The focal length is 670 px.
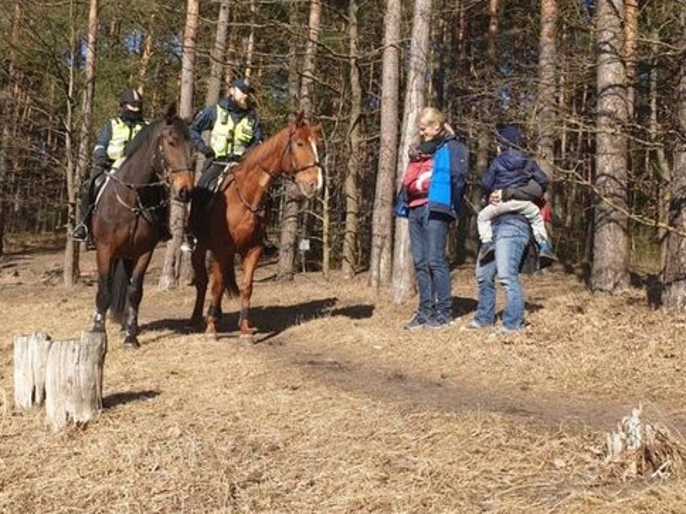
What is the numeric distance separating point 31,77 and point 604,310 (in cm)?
1679

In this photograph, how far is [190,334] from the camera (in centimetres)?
837

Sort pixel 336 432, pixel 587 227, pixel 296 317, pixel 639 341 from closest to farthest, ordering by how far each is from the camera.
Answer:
pixel 336 432
pixel 639 341
pixel 296 317
pixel 587 227

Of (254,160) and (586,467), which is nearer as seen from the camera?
(586,467)

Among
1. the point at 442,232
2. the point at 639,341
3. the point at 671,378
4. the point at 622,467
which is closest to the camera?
the point at 622,467

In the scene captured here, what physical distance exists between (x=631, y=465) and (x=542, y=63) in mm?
11314

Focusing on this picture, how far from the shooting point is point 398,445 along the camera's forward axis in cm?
400

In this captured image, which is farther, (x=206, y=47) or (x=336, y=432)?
(x=206, y=47)

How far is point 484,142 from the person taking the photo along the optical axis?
55.1ft

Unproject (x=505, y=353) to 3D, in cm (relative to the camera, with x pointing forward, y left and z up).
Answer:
(670, -157, -94)

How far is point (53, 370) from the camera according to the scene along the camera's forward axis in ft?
14.3

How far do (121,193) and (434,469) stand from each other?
550 cm

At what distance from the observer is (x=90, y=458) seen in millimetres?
3753

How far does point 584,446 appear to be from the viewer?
3873 mm

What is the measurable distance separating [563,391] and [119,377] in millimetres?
3808

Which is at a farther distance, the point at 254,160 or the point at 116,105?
the point at 116,105

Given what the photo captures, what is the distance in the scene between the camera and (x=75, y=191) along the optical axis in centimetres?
1636

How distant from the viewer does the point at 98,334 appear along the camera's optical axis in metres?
4.45

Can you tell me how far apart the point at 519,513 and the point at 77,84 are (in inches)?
651

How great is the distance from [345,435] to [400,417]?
0.54 meters

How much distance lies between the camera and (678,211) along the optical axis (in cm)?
828

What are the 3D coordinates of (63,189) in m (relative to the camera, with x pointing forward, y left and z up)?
(27.84, 11.92, 2.90)

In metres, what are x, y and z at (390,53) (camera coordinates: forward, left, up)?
(11.48, -0.79, 3.46)
